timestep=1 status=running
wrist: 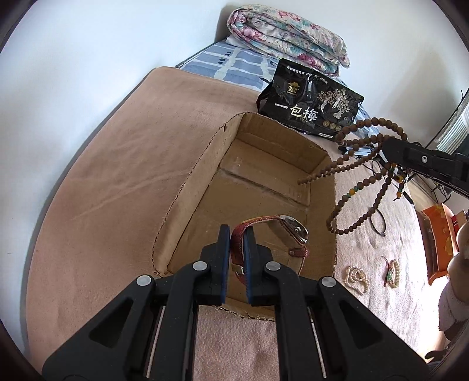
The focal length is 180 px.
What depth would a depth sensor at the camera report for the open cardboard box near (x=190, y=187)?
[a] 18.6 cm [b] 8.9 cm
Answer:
a
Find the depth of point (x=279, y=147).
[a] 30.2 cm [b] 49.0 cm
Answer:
a
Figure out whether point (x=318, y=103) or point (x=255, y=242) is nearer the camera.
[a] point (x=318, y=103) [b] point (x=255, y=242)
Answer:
b
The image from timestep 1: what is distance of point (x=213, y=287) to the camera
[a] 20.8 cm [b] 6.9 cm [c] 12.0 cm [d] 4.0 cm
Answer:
b
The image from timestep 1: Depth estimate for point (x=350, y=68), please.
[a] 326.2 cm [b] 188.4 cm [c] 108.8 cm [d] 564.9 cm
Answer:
c
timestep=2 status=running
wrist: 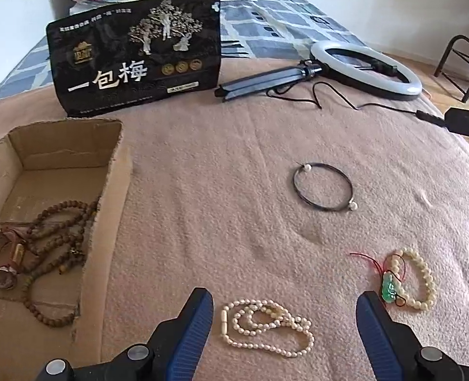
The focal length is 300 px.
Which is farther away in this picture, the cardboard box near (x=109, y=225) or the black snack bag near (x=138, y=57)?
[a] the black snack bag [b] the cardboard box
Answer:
a
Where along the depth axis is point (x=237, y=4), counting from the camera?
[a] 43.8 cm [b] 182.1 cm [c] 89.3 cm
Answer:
c
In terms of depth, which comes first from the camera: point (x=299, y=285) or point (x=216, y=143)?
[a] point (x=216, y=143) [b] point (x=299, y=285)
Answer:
b
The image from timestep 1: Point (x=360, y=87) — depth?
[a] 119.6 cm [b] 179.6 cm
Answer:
a
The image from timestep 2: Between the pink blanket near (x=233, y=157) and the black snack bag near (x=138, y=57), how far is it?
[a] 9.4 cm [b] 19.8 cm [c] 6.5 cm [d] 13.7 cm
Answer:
b
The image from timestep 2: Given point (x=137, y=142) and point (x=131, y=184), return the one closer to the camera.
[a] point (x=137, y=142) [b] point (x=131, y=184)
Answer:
b
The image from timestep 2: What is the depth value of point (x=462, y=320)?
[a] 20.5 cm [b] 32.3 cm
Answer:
a
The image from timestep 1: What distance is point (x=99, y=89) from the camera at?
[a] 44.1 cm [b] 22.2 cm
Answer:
b
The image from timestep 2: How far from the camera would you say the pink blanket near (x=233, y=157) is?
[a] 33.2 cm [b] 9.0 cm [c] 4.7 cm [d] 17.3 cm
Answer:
a
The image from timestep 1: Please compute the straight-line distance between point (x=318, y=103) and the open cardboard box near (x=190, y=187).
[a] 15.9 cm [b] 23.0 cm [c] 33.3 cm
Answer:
c
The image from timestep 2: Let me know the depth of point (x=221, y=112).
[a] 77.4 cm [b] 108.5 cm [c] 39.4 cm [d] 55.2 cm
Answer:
c
